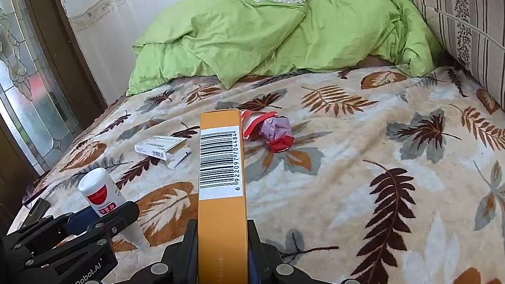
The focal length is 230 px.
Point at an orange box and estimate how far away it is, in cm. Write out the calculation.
Location: (222, 199)
Edge pixels: (198, 203), (246, 202)
Size in the image = sqrt((246 - 198)^2 + (203 - 202)^2) = 48 px
Physical size ≈ 2.3 cm
Depth = focal length * physical size / size in the image = 230 * 2.3 / 48 = 11.0 cm
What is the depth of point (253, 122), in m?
0.339
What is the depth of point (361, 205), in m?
0.200
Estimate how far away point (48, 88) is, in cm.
83.9
